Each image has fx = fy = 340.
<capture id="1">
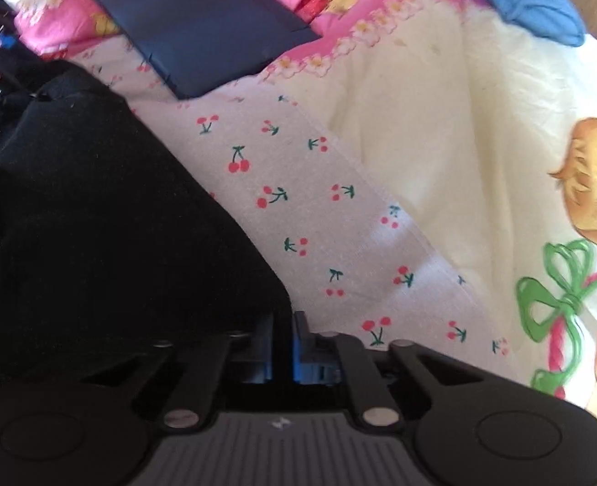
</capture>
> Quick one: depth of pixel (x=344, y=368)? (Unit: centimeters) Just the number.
8
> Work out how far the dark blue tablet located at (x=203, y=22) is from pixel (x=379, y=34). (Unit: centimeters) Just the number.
16
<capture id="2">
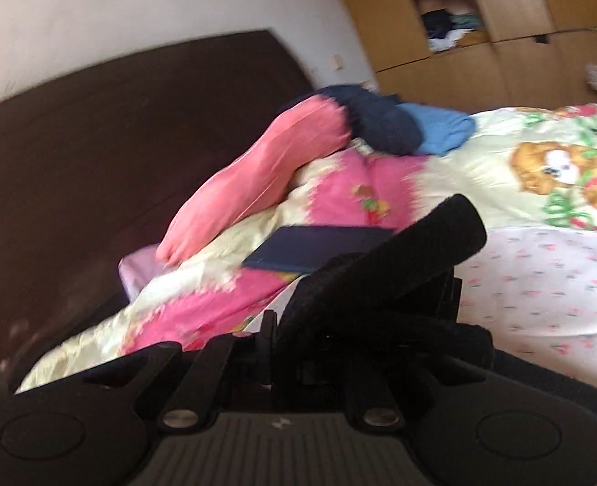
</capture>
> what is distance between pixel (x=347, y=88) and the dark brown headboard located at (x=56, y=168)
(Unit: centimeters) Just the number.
72
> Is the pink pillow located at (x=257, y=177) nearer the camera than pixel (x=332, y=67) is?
yep
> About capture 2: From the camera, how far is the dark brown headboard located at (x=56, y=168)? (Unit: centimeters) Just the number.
58
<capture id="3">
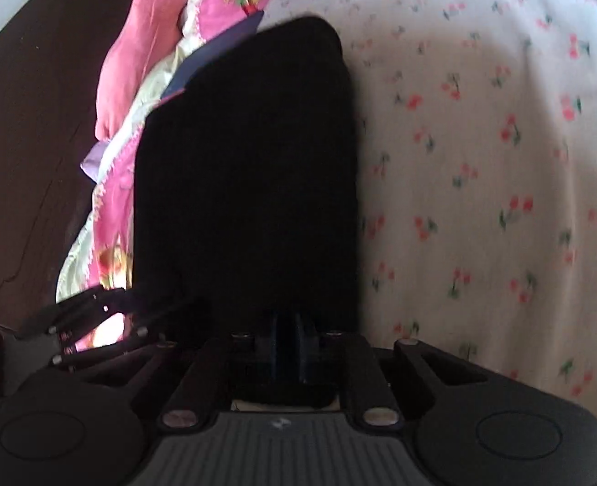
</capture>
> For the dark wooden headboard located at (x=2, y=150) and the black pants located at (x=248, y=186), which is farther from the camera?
dark wooden headboard
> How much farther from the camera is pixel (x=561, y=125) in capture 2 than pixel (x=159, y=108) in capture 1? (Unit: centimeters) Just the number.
43
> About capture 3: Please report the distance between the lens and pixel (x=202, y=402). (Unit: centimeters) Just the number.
6
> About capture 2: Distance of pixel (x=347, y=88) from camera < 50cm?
nope
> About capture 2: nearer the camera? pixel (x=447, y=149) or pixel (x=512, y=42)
pixel (x=447, y=149)
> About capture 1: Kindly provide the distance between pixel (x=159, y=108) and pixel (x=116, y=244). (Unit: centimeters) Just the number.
12
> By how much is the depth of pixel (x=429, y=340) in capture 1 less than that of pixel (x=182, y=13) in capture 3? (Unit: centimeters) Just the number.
48
